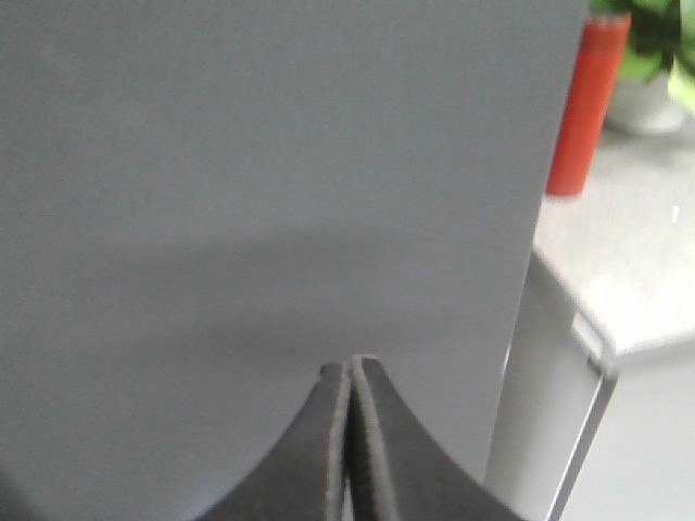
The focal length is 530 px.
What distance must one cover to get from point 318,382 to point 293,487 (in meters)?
0.031

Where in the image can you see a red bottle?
[586,103]

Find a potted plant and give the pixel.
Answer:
(652, 55)

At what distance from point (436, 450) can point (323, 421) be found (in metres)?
0.019

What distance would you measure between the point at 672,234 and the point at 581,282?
14.6cm

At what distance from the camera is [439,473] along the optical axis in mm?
72

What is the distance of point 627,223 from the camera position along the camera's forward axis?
63.4 cm

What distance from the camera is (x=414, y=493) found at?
0.067 m

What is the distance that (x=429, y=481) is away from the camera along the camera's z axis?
70 millimetres

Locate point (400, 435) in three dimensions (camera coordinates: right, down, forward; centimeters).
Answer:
(0.7, 2.9, 8.2)

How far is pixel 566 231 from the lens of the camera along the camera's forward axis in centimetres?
62.5

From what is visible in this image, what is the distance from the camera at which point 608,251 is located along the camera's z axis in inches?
23.42

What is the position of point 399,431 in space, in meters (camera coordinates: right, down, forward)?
(0.007, 0.028, 0.083)

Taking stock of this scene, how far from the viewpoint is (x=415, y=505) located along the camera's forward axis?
64 millimetres

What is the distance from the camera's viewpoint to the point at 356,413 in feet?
0.308

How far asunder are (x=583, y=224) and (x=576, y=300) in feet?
0.420
